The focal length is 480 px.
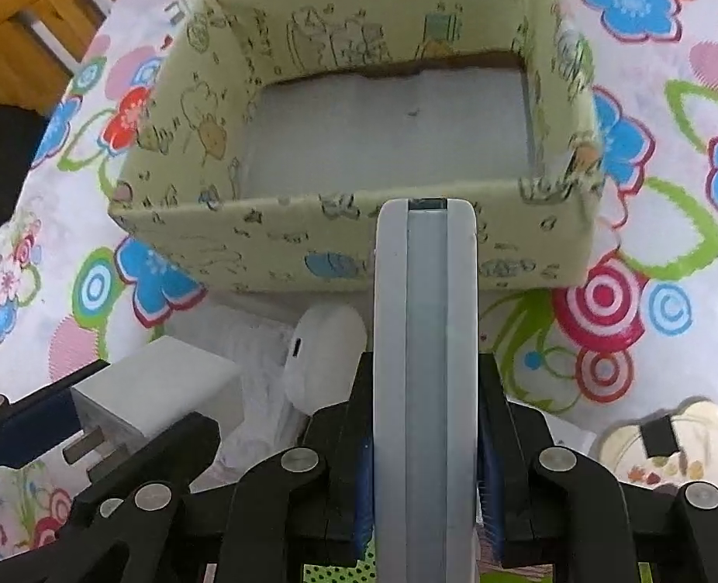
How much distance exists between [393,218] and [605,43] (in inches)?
10.87

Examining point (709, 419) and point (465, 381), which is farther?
point (709, 419)

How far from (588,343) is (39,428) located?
0.232m

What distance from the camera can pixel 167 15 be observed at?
39.4 centimetres

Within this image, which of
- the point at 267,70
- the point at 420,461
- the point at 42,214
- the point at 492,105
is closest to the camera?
the point at 420,461

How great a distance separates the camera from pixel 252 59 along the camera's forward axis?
0.274m

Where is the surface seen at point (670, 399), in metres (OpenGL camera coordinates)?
(0.149, -0.057, -0.193)

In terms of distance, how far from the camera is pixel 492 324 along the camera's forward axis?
0.751 ft

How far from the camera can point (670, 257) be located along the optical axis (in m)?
0.212

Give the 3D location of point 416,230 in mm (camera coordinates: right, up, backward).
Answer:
(12, 12, -95)

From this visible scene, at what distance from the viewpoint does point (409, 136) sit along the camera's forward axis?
266mm

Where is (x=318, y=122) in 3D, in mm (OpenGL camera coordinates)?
(-27, 104, -285)

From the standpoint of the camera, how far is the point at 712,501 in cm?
5.8

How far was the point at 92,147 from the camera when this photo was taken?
354mm

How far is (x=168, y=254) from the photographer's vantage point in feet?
0.699

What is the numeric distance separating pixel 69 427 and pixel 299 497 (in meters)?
0.103

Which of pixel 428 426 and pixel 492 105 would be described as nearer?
pixel 428 426

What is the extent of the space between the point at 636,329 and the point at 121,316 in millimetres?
306

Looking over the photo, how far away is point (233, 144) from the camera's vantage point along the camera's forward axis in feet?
0.872

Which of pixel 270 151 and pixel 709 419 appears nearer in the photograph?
pixel 709 419

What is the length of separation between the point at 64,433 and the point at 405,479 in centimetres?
11.5

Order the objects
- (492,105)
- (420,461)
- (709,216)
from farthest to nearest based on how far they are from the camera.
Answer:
(492,105) > (709,216) > (420,461)

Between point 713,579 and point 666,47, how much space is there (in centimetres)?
33.6
